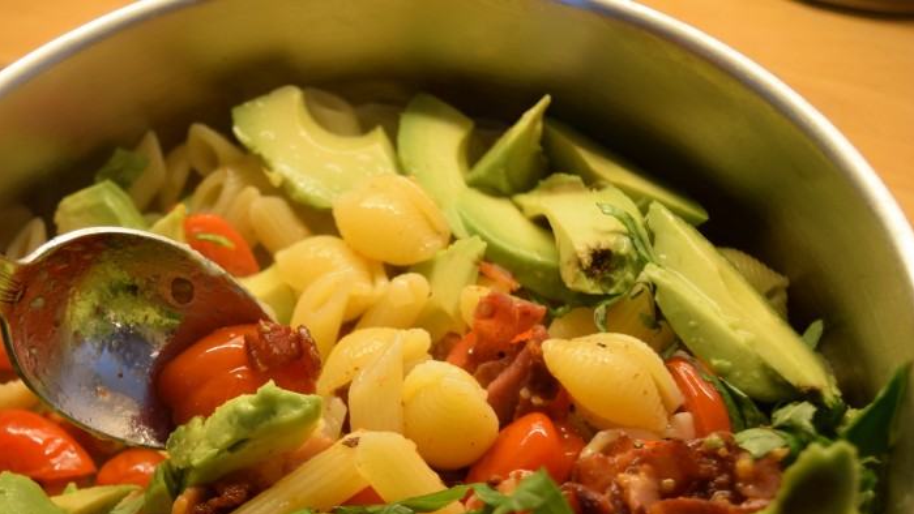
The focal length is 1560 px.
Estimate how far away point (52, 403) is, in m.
0.33
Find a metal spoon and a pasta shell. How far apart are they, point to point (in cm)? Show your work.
Metal spoon: pixel (95, 318), depth ≈ 33.8 cm
Pasta shell: pixel (614, 380), depth ≈ 30.8 cm
Difference across the image ≈ 10.7 cm
Depth difference = 33.8 - 30.8 = 3.0 cm
Straight-line distance = sqrt(difference across the image^2 + depth difference^2) = sqrt(10.7^2 + 3.0^2) = 11.1 cm
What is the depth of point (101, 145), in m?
0.38
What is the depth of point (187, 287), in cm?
34.0
